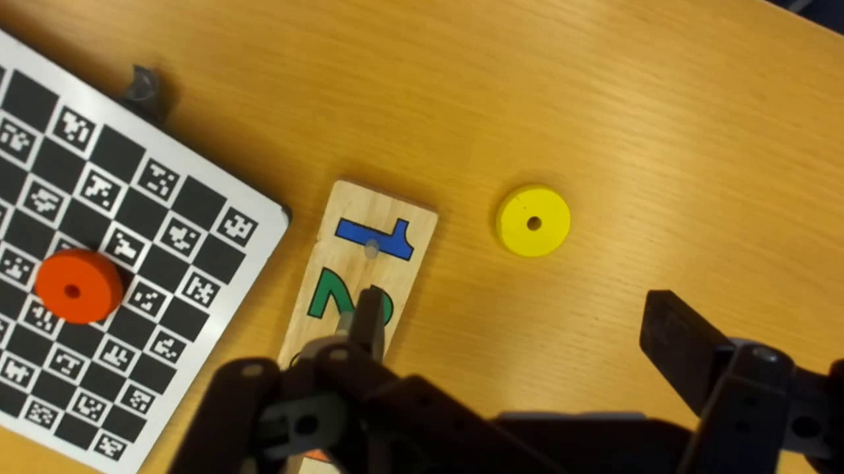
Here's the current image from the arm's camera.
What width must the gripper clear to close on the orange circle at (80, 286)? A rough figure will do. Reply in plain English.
Probably around 4 centimetres.
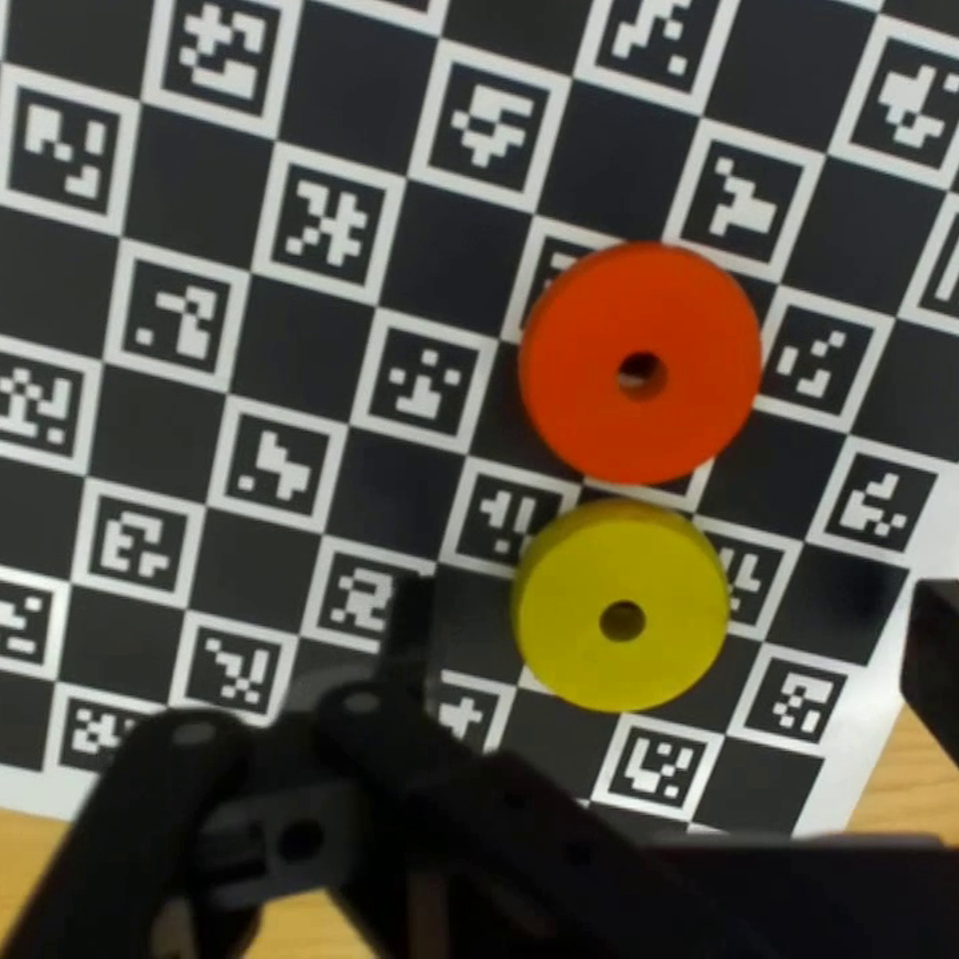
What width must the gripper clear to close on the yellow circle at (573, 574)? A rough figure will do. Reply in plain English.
Probably around 4 centimetres.
